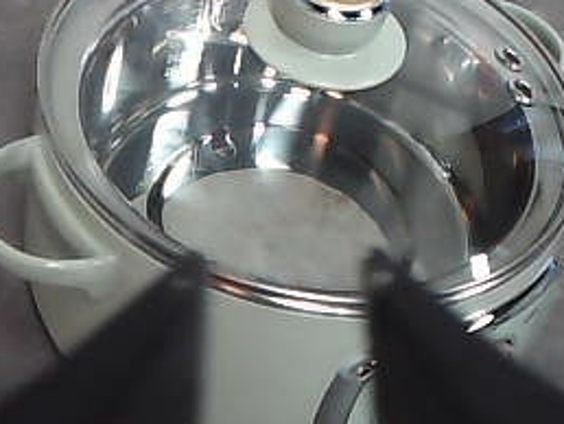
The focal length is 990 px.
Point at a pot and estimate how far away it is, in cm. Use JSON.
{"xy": [184, 53], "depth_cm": 49.1}
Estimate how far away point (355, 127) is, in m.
0.525
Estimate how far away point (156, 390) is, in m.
0.100
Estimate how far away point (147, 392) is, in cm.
9.6
